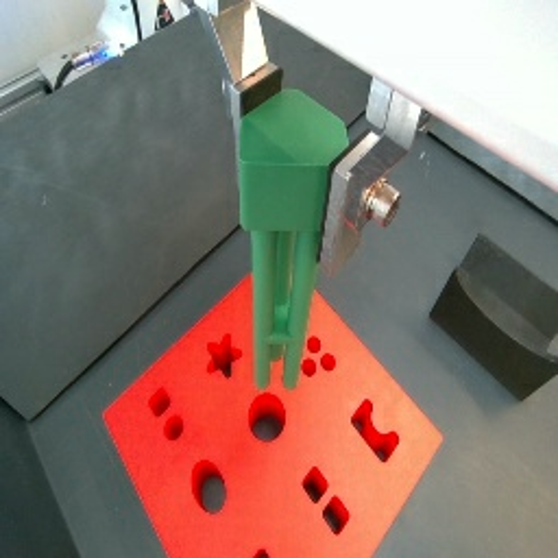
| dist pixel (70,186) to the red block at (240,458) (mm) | 285 |
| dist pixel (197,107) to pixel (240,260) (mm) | 159 |
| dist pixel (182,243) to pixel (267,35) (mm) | 239 |
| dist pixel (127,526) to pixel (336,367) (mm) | 234 |
